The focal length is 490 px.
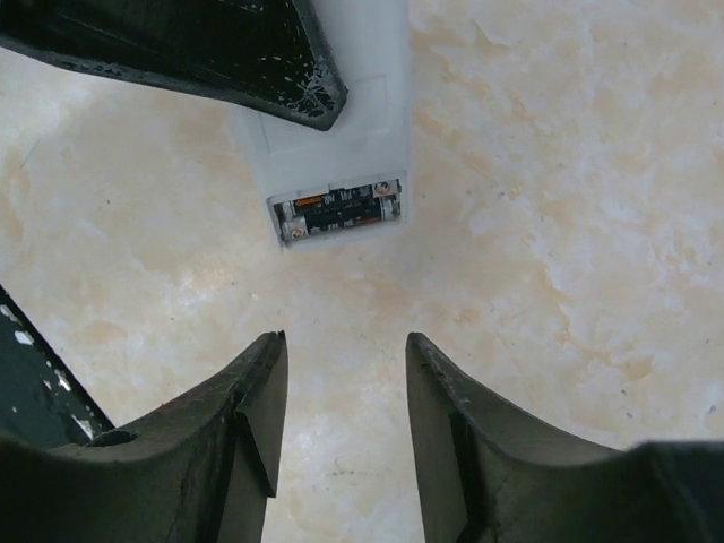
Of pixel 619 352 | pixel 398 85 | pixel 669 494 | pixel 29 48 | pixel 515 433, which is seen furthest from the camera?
pixel 619 352

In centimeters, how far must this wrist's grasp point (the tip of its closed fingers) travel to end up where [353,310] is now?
13.8

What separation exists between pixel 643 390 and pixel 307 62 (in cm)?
29.0

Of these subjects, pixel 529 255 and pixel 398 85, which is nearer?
pixel 398 85

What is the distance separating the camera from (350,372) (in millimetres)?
290

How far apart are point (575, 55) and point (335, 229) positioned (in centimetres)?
19.8

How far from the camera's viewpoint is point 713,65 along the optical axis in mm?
286

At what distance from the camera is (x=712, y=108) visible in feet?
0.947

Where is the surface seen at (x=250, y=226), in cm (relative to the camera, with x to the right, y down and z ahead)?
(-6.3, -2.5, 27.8)

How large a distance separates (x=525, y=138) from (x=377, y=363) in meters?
0.157

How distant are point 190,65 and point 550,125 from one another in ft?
0.749

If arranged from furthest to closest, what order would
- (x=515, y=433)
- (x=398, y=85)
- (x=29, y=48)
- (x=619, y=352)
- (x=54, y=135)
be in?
(x=619, y=352) → (x=54, y=135) → (x=398, y=85) → (x=29, y=48) → (x=515, y=433)

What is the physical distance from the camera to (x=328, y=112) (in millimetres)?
133

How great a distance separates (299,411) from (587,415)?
17.8cm

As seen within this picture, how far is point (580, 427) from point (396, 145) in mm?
234

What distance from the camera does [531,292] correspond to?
0.292 metres

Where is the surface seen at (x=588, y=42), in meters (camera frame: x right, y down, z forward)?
(0.130, -0.131, 0.280)

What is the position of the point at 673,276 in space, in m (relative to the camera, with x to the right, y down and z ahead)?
(0.189, 0.003, 0.297)

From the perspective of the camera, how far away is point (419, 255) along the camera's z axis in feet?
0.937

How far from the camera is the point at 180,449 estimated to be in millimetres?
63

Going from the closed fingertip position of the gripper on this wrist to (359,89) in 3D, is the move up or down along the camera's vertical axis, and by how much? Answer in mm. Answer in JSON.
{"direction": "up", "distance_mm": 74}

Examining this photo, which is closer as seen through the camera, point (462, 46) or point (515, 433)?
point (515, 433)

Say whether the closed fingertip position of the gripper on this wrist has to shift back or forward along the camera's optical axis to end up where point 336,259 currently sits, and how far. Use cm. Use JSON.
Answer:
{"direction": "forward", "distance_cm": 13.4}

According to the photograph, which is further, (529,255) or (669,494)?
(529,255)

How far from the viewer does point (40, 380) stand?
277 mm

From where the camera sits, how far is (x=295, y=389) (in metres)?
0.289

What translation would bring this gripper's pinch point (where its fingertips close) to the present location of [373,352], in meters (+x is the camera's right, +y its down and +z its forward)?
(0.013, 0.026, 0.141)
